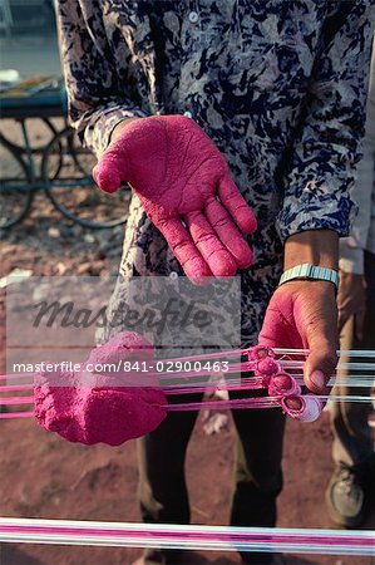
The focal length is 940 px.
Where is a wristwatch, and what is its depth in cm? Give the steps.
Location: (310, 274)
Edge pixels: (282, 274), (338, 275)
Apparent size = √((338 − 282)² + (275 − 274)²) = 56 px
True size ≈ 6.4 cm
Distance from the camera = focal length × true size / apparent size = 940 × 6.4 / 56 = 107.4 cm
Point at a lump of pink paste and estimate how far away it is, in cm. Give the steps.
Location: (100, 401)
Edge pixels: (35, 416), (159, 388)
Apparent size = √((159 − 35)² + (416 − 388)²) = 127 px
True size ≈ 14.4 cm
Distance from the camera = focal length × true size / apparent size = 940 × 14.4 / 127 = 106.6 cm
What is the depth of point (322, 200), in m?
1.129
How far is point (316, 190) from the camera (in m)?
1.135
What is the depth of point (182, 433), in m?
1.387
